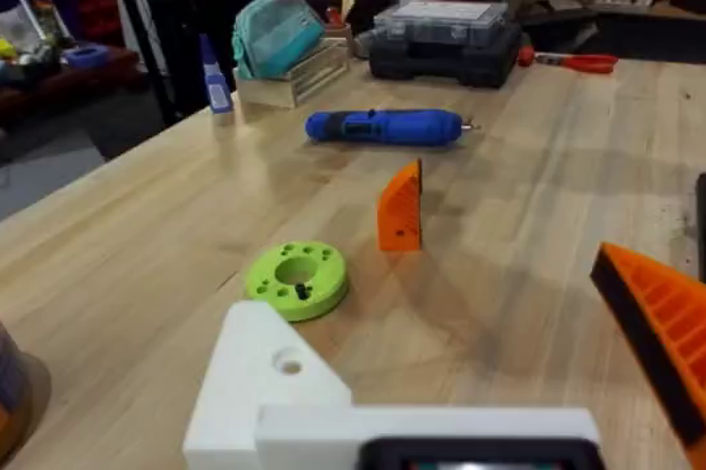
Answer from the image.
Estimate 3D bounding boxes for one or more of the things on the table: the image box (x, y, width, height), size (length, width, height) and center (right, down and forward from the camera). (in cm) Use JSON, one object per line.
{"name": "green round plastic disc", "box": [246, 241, 102, 81], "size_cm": [8.5, 8.1, 2.9], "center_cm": [-4.4, 4.0, 42.0]}

